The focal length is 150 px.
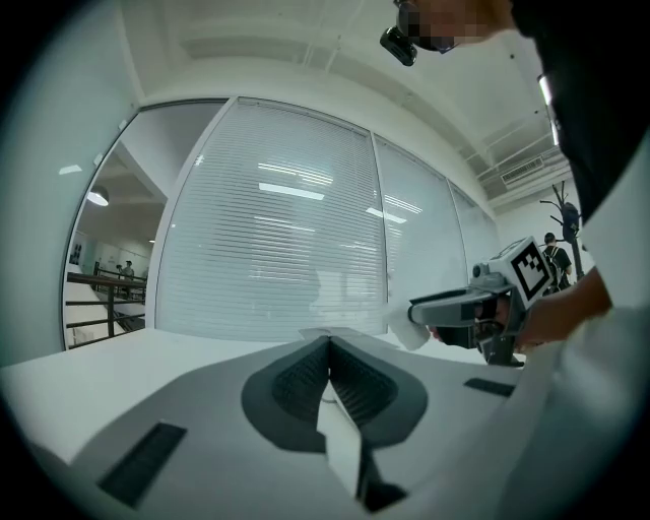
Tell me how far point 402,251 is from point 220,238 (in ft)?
3.21

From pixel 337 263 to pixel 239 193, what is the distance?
0.57 metres

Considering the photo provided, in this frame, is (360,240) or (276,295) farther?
(360,240)

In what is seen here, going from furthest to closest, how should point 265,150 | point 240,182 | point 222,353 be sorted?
point 265,150
point 240,182
point 222,353

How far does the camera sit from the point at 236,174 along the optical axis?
2.077 feet

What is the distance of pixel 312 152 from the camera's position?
0.81 m

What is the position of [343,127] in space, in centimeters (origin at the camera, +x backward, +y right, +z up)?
(-96.6, 13.5, 102.0)

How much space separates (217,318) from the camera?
1.673 feet

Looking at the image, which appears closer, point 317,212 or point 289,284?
point 289,284

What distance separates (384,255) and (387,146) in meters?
1.01

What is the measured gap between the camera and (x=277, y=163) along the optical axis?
0.72 m

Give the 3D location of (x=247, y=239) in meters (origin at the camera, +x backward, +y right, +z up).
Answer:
(-0.610, -0.336, 0.086)

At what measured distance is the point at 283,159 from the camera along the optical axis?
73.8 cm

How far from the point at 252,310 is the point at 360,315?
0.50 m

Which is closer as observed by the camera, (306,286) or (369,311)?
(306,286)

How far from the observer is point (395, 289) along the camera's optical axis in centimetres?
82.9

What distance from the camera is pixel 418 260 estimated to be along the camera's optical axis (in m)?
0.94

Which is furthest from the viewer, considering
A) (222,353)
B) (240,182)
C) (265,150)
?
(265,150)

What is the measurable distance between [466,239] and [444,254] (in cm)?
55.2

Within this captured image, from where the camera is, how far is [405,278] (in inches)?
34.34

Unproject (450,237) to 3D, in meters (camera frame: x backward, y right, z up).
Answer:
(-1.153, 1.114, 0.200)

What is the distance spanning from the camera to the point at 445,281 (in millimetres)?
1018

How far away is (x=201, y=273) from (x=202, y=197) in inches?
13.65
